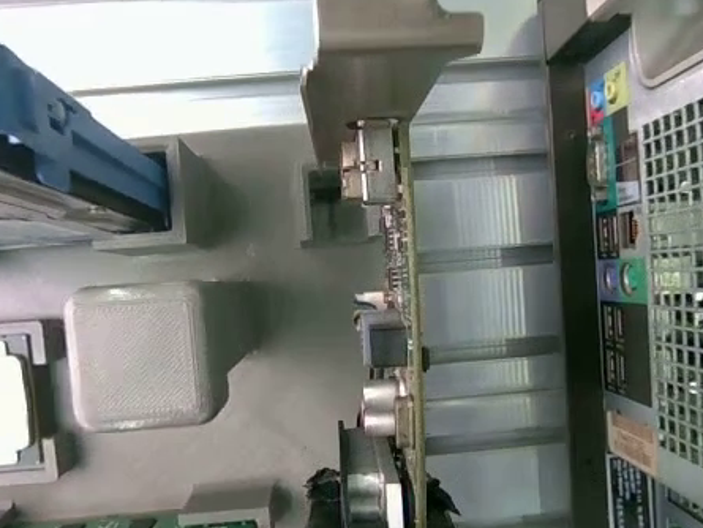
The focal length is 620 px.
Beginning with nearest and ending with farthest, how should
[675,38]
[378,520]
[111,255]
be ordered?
1. [378,520]
2. [675,38]
3. [111,255]

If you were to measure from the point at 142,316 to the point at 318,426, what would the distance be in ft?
0.51

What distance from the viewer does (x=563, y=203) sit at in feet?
0.84

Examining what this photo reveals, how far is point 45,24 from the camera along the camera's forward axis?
26.8 cm

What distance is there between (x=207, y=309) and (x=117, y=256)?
0.15m

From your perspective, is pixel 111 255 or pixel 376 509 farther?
pixel 111 255

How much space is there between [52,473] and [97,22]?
0.617 ft

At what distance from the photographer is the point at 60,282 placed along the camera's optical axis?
0.840 ft

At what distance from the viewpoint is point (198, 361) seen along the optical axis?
122mm

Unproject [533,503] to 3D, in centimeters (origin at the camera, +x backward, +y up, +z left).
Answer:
(-27.0, -10.7, -8.1)

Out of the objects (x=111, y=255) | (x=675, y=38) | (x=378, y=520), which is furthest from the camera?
(x=111, y=255)

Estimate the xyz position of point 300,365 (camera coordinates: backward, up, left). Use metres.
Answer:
(-0.263, -0.044, 0.021)

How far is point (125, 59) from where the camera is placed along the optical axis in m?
0.27

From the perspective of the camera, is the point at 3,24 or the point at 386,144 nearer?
the point at 386,144

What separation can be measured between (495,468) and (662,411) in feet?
0.28

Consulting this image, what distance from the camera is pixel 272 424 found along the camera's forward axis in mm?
262

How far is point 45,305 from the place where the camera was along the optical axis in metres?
0.26

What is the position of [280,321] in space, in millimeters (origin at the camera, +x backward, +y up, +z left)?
(-263, -25, 30)

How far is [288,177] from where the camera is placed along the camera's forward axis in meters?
0.27

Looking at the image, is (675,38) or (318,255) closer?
(675,38)

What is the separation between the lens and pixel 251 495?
0.25 meters

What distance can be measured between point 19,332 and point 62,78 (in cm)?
10.8

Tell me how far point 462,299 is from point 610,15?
0.12 meters
